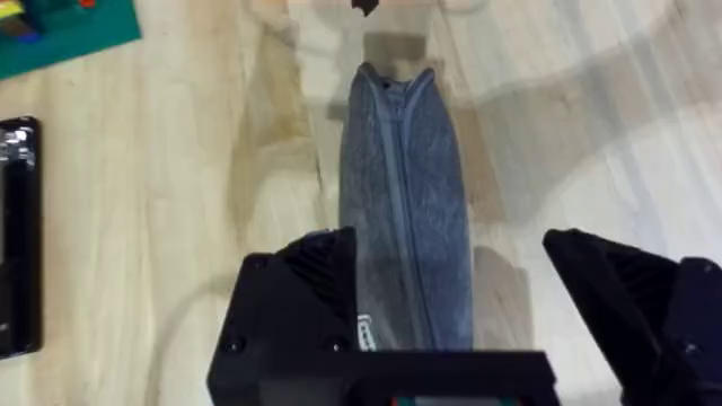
Question: Along the viewing direction, how far away is the green plate @ (68, 33)?
A) 91 mm B) 358 mm C) 180 mm
Answer: B

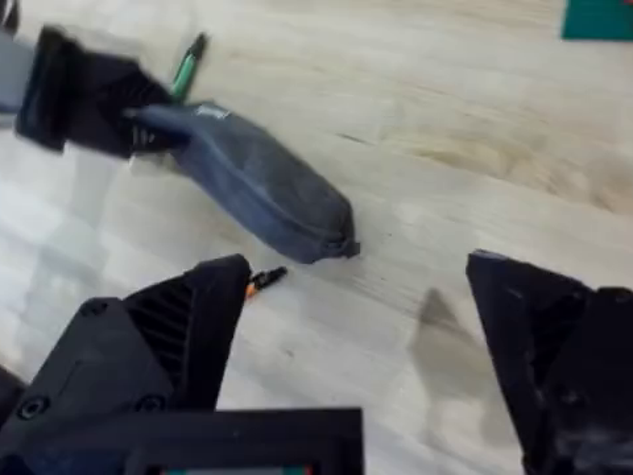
Question: Along the viewing direction, how far away is the bag @ (259, 178)?
A) 130 mm B) 403 mm C) 711 mm D) 228 mm
Answer: B

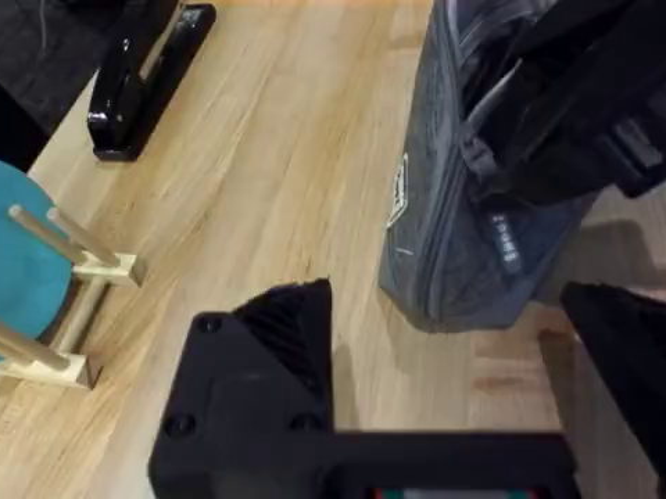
Question: Along the viewing direction, how far away is the soft blue-grey fabric pouch @ (476, 221)?
A) 355 mm B) 570 mm C) 137 mm D) 221 mm
Answer: D

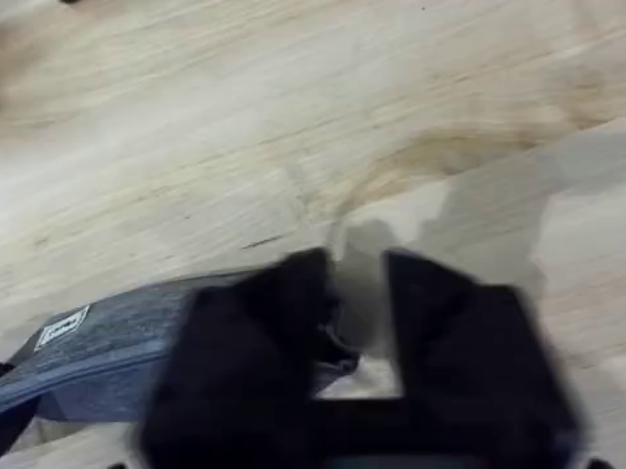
Question: Along the viewing direction, how far away is pixel (14, 72)?
A) 386 mm B) 205 mm
Answer: A

